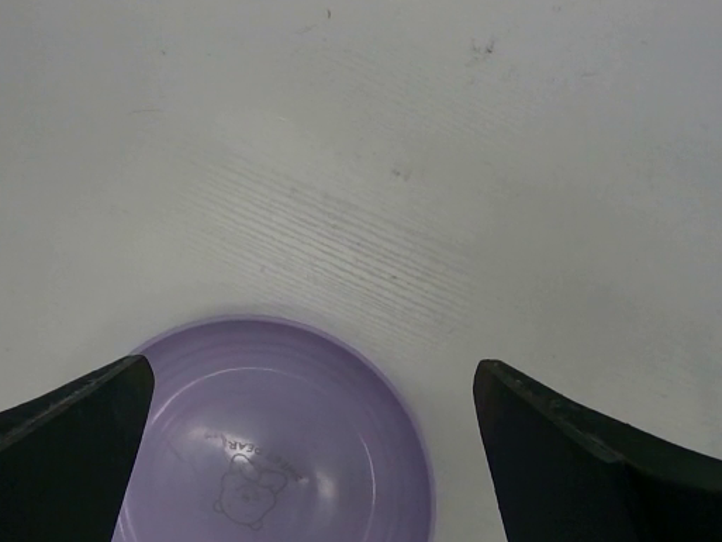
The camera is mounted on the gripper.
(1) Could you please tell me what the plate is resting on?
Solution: The purple plate is resting on a white surface with some scuff marks.
(2) how far between pixel column 113, row 265 and pixel column 539, row 189
(in mm) Answer in JSON.
Solution: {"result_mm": 246}
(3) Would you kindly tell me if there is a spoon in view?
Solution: No, there is no spoon in view.
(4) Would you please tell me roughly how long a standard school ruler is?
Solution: A standard school ruler is about 30 centimetres long.
(5) Depth reading at the table at column 452, row 128 (mm)? Answer in JSON.
Solution: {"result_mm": 323}
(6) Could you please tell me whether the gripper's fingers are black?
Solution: Yes, both of the gripper's fingers look black.
(7) Compute the depth of pixel column 370, row 465 in camera coordinates. (in mm) Answer in JSON.
Solution: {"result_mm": 298}
(8) Could you work out the distance between the table at column 452, row 128 and the purple plate at column 269, row 493 (mm)? Answer in JSON.
Solution: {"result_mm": 230}
